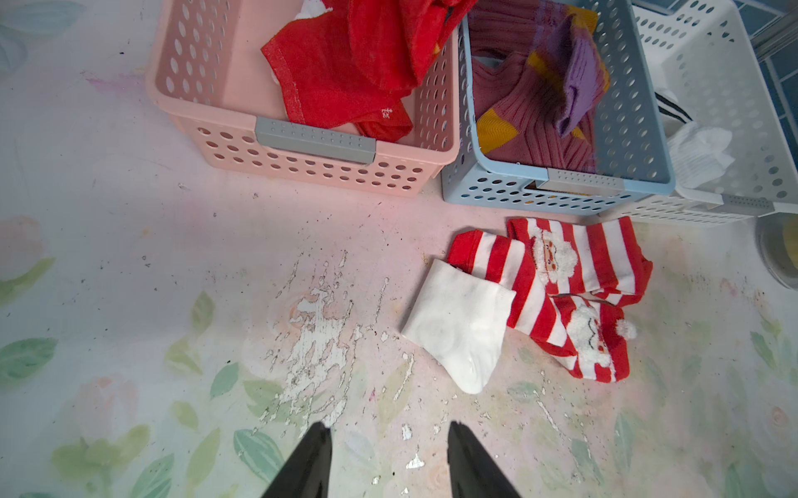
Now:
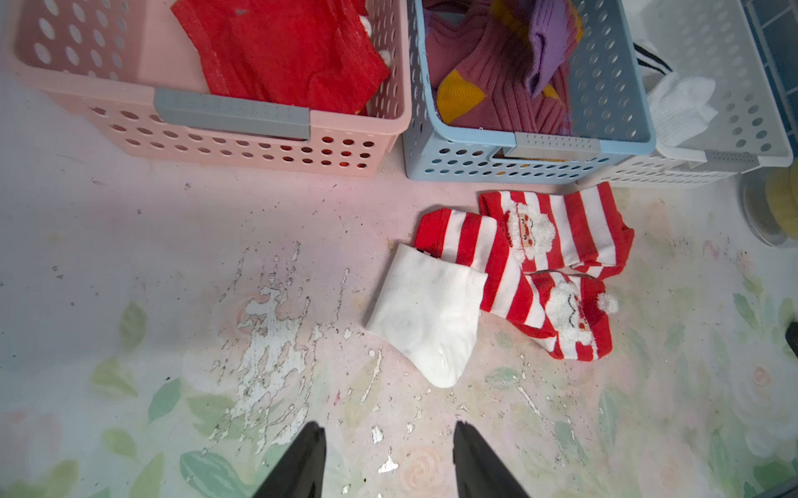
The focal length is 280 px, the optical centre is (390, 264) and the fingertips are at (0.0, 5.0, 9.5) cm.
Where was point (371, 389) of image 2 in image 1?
[403, 389]
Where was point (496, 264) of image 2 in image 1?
[522, 284]
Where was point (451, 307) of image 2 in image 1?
[480, 320]
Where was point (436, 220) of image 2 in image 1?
[468, 240]
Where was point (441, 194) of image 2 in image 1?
[473, 217]
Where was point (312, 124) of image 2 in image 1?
[377, 152]
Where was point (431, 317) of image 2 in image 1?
[462, 327]
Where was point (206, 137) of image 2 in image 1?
[281, 156]
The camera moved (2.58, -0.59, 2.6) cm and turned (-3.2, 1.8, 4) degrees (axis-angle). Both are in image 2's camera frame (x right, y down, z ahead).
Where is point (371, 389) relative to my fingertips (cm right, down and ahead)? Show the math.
Same point in image 1: (403, 389)
Lens distortion: small
With the camera's turn undone = (403, 389) rotated by (3.2, -1.8, -4) degrees = (402, 370)
Parallax in x = 402 − 371 = 31 px
Pixels from centre = 402 − 390 = 12 px
Depth = (focal length × move right − pixels from centre × move ahead) ÷ parallax = (280 × 2.58 − 12 × 2.6) ÷ 31 = (722.4 − 31.2) ÷ 31 = 691.2 ÷ 31 = 22.3 cm
Right of the camera ≈ -1.5 cm
Down from the camera ≈ 9.3 cm
From the fingertips = (right, down, depth) − fingertips = (-1.5, 9.3, 22.3) − (0.0, 5.0, 9.5) = (-1.5, 4.3, 12.8) cm
Is that point where the fingertips would close? no
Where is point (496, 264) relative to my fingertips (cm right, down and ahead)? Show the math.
Same point in image 1: (522, 284)
Lens distortion: small
With the camera's turn undone = (522, 284) rotated by (3.2, -1.8, -4) degrees = (512, 259)
Parallax in x = 512 − 496 = 16 px
Pixels from centre = 512 − 390 = 122 px
Depth = (focal length × move right − pixels from centre × move ahead) ÷ parallax = (280 × 2.58 − 122 × 2.6) ÷ 16 = (722.4 − 317.2) ÷ 16 = 405.2 ÷ 16 = 25.3 cm
Right of the camera = (x − centre x) × depth ÷ focal length = (496 − 390) × 25.3 ÷ 280 = 9.6 cm
Down from the camera = (y − centre y) × depth ÷ focal length = (264 − 264) × 25.3 ÷ 280 = 0.0 cm
From the fingertips = (right, down, depth) − fingertips = (9.6, 0.0, 25.3) − (0.0, 5.0, 9.5) = (9.6, -5.0, 15.8) cm
Is that point where the fingertips would close? no
